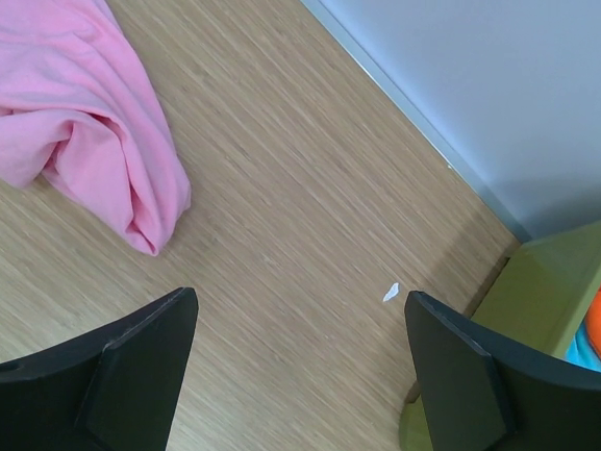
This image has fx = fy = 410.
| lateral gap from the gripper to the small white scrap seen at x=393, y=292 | Right: 102 millimeters |
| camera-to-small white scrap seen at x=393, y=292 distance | 466 millimeters |
